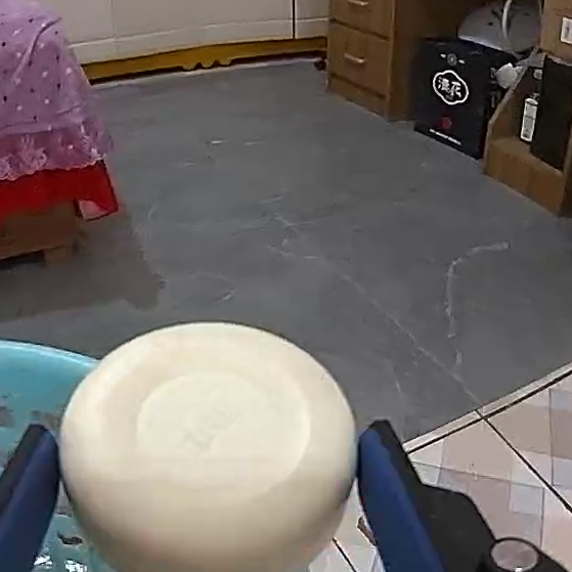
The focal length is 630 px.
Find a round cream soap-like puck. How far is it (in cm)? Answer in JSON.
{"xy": [209, 451], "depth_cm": 11.3}
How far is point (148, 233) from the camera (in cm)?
136.9
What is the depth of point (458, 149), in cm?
172.0
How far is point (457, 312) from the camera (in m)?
1.072
